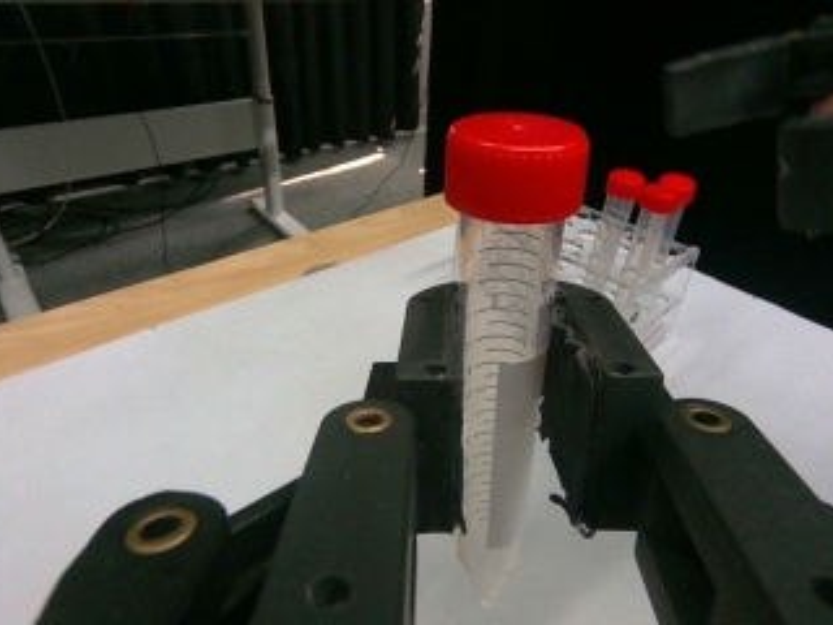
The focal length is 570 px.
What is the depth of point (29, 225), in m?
1.73
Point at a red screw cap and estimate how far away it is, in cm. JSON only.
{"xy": [516, 152], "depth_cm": 7.0}
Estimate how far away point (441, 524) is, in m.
0.08
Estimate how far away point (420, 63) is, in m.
2.54
